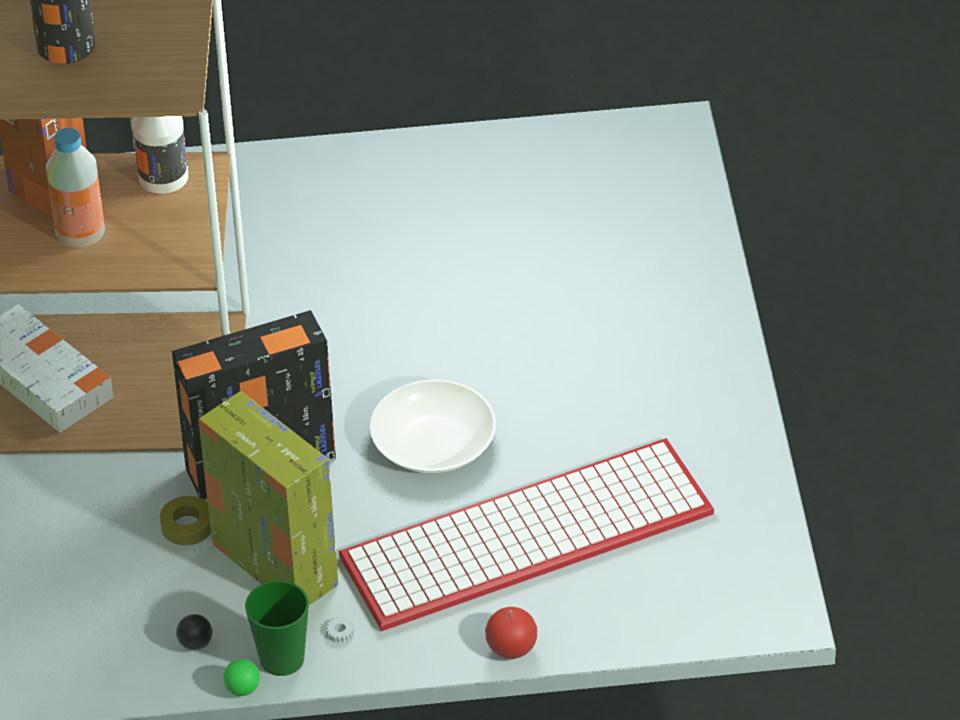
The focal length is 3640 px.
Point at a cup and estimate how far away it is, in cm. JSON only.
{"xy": [279, 625], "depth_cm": 422.6}
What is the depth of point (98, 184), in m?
4.29
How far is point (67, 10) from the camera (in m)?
4.08
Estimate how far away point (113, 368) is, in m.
4.56
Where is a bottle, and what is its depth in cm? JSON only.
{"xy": [160, 153], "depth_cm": 434.0}
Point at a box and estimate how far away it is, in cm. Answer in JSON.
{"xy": [263, 374], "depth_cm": 430.4}
